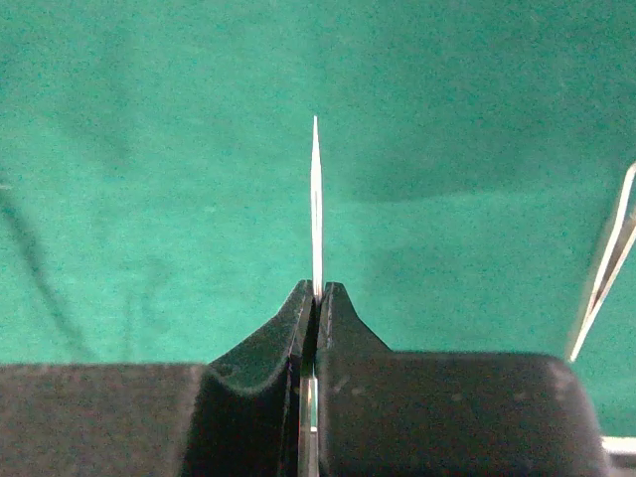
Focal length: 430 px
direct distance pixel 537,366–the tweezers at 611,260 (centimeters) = 19.5
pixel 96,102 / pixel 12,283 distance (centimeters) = 11.3
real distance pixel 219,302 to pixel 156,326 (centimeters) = 4.0
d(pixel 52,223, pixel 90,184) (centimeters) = 3.1
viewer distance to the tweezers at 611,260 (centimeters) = 18.9
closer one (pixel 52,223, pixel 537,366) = pixel 537,366
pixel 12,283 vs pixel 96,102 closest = pixel 96,102
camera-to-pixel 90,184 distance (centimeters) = 18.6
